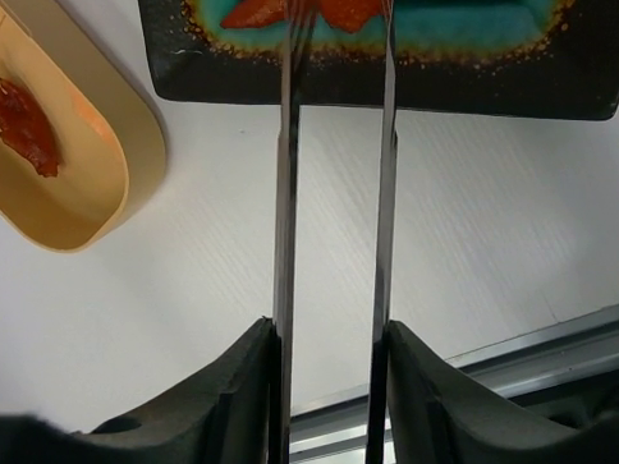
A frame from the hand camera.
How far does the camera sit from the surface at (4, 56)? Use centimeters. 29.6
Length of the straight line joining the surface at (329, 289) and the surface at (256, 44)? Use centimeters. 13.9
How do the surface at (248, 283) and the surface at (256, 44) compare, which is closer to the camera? surface at (256, 44)
